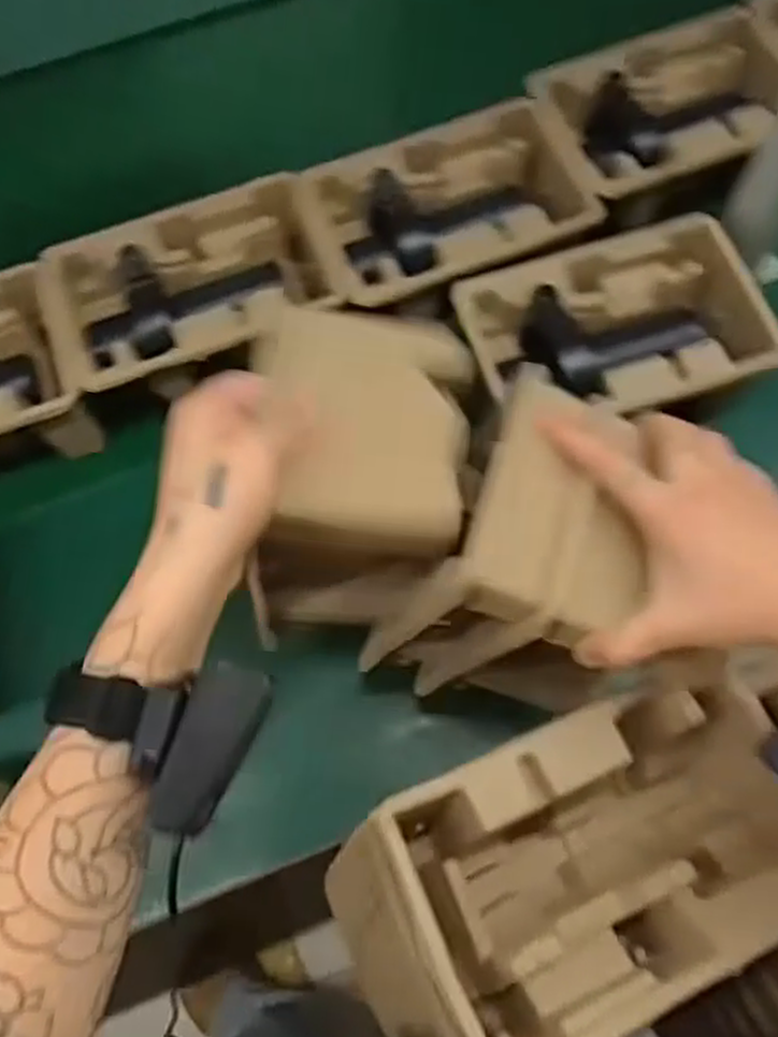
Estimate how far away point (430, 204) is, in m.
0.726
